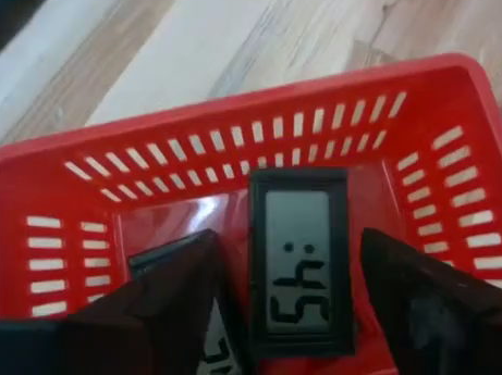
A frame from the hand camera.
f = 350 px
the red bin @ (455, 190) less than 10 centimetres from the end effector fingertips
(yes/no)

yes

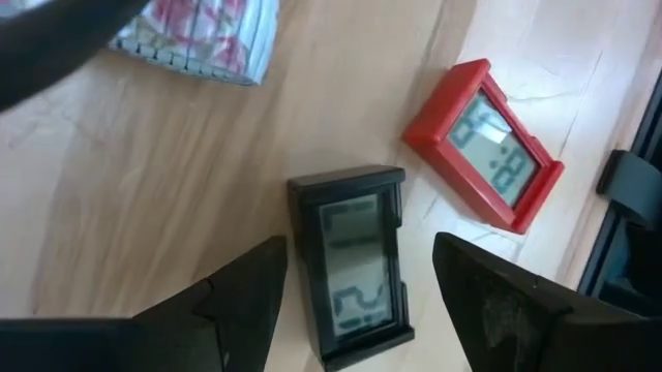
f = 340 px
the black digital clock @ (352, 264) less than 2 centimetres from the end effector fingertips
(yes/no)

yes

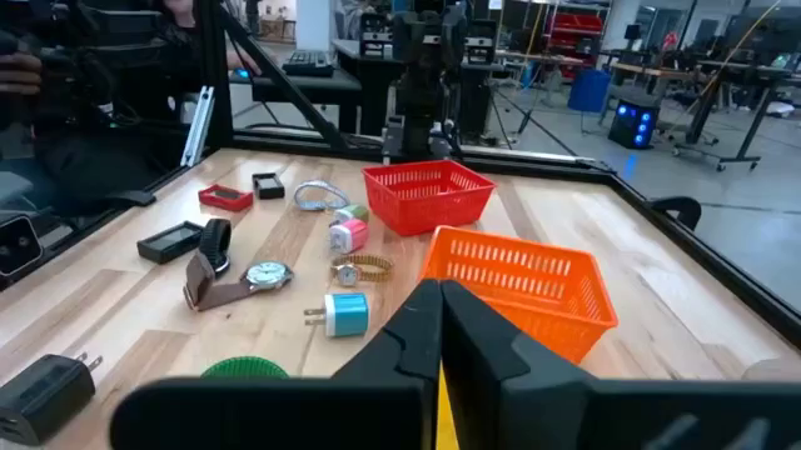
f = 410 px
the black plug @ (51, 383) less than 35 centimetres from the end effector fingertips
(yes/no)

yes

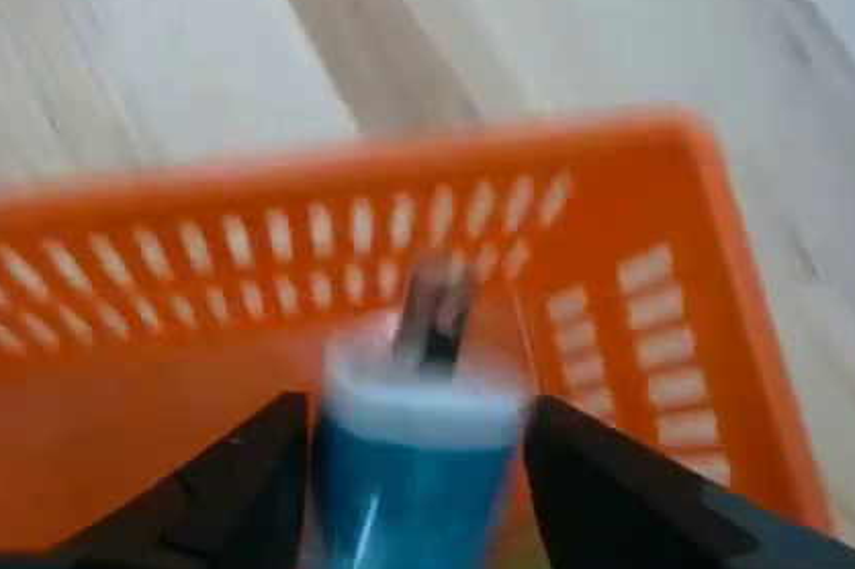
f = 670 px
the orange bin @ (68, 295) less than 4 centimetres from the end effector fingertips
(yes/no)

no

